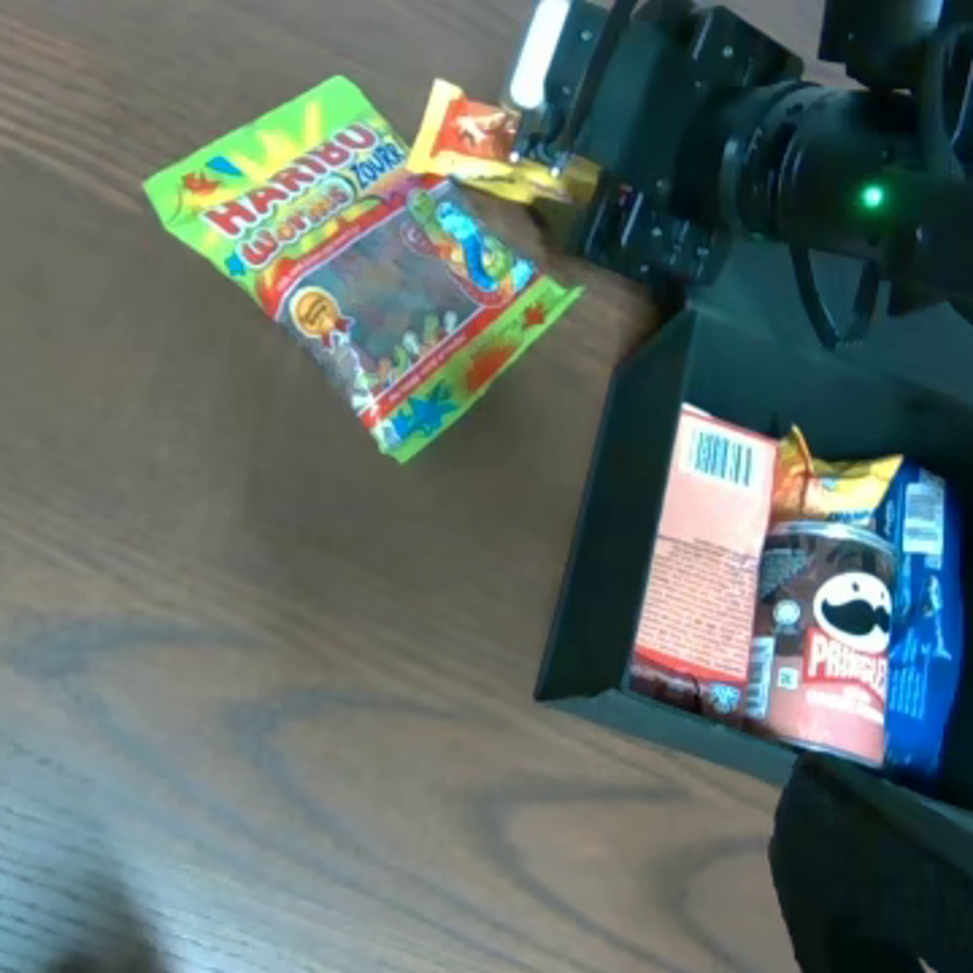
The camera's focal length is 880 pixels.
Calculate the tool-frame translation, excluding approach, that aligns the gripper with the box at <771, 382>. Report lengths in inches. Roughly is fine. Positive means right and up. (8, -3)
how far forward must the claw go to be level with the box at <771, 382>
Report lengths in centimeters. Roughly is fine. 34
